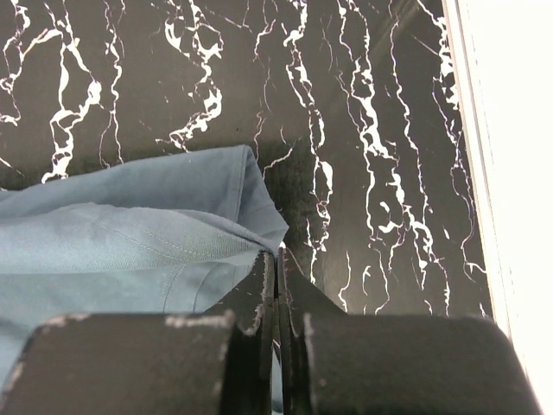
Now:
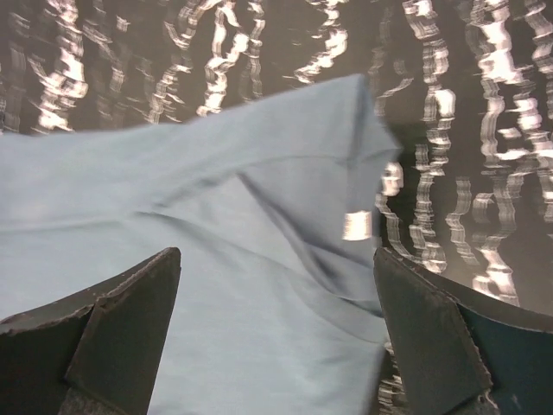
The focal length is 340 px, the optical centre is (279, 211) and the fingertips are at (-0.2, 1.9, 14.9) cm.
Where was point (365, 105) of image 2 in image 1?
[253, 178]
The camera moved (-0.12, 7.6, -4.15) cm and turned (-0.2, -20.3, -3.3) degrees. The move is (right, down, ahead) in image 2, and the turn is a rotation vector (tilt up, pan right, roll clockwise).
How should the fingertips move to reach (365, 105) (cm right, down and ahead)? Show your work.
Same point in image 1: (253, 178)
Lens distortion: small
Corrected for the turn = (253, 178) rotated by (0.2, 20.3, 3.3) degrees = (378, 178)
Parallax in y = 178 - 105 = 73 px
Pixels from centre = 178 - 211 = -33 px
Depth = (focal length * move down - pixels from centre * move ahead) / parallax = (340 * 7.6 - (-33) * (-4.15)) / 73 = (2584 - 136.95) / 73 = 2447.05 / 73 = 33.5 cm
Right of the camera = (x - centre x) * depth / focal length = (365 - 279) * 33.5 / 340 = 8.5 cm
Down from the camera = (y - centre y) * depth / focal length = (105 - 211) * 33.5 / 340 = -10.4 cm
From the fingertips = (right, down, depth) - fingertips = (8.5, -10.4, 33.5) - (-0.2, 1.9, 14.9) = (8.7, -12.3, 18.6) cm
If I closed now, would that point be between the fingertips? no
